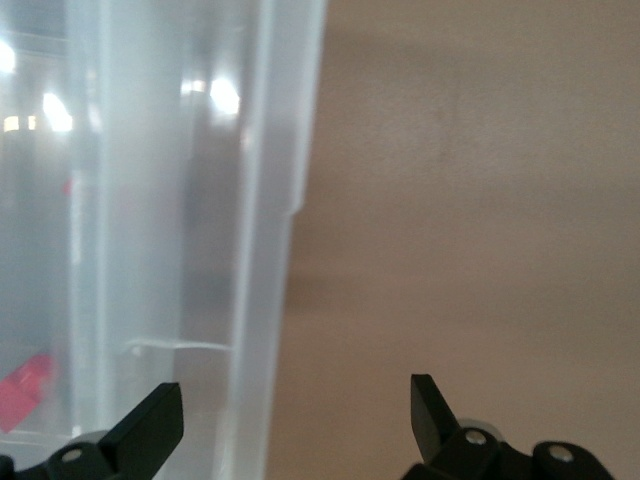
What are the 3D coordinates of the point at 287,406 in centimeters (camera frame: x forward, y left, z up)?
(33.4, 3.0, -14.3)

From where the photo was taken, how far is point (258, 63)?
0.273 m

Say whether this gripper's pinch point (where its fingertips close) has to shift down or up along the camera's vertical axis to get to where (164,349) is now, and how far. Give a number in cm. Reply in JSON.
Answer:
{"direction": "down", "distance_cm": 2.9}

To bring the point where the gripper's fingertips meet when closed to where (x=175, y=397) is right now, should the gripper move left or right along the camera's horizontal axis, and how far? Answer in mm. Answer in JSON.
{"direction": "left", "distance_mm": 44}

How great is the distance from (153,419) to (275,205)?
0.193 metres

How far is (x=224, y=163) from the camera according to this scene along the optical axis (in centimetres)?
28.8

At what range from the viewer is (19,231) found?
0.288m

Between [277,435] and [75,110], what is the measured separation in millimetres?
305

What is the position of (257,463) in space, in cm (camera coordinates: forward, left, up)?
(34.5, 5.8, -19.9)

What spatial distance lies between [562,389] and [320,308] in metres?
0.229

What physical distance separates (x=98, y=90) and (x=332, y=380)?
11.30 inches

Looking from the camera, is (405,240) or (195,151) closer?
(195,151)

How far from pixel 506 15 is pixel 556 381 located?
11.85 inches

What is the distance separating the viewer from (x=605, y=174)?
299 millimetres

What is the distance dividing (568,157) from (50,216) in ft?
1.299

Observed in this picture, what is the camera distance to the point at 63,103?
0.271 meters

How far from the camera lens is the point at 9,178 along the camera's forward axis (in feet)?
0.916

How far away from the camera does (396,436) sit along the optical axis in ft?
1.129

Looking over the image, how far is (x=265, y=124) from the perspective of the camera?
0.283m

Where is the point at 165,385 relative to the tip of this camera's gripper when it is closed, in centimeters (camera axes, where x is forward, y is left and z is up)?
(-2.5, 4.6, 0.8)

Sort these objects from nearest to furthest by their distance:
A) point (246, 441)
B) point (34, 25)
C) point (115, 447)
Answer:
point (115, 447) → point (34, 25) → point (246, 441)

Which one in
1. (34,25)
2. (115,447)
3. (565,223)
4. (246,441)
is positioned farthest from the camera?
(246,441)

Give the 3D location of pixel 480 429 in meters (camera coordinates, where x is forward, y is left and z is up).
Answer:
(0.106, -0.044, -0.052)

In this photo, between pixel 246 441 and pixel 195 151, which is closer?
pixel 195 151

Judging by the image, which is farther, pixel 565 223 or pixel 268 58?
pixel 565 223

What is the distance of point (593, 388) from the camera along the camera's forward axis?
34.1 centimetres

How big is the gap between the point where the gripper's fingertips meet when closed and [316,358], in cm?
16.6
